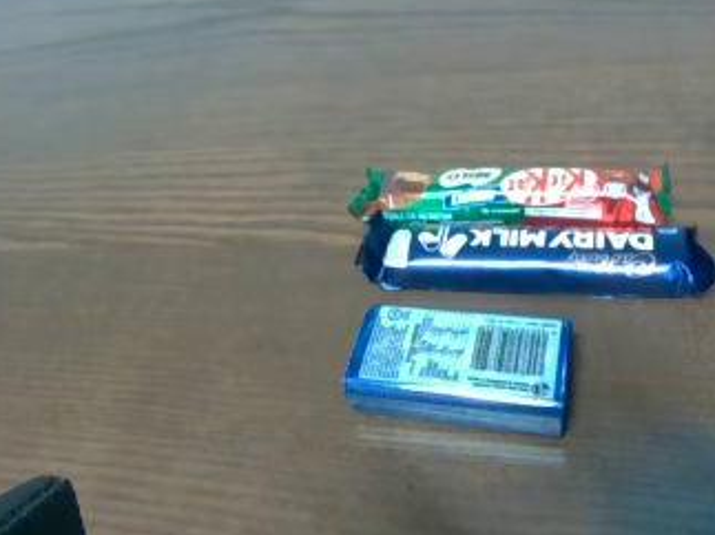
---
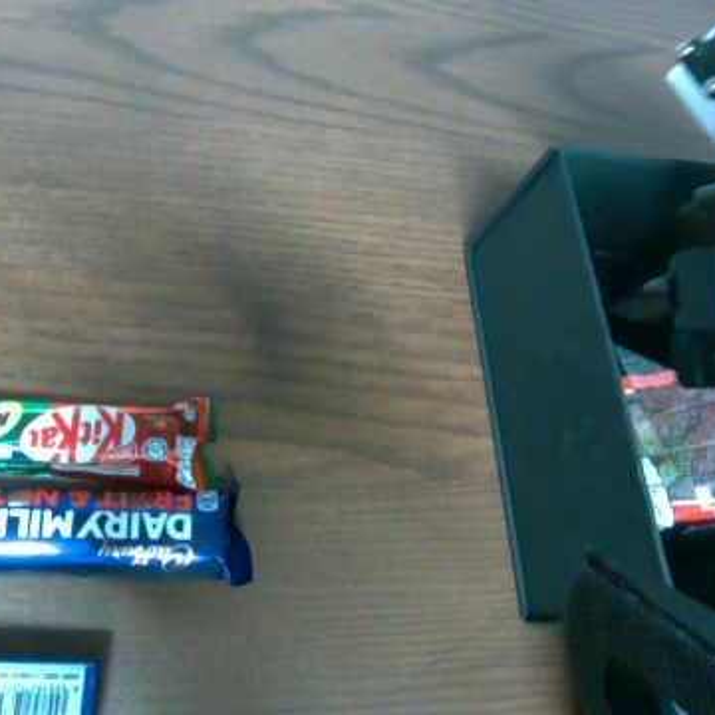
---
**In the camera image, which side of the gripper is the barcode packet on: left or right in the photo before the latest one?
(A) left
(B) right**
(B)

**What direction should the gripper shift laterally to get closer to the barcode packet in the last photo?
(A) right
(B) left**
(A)

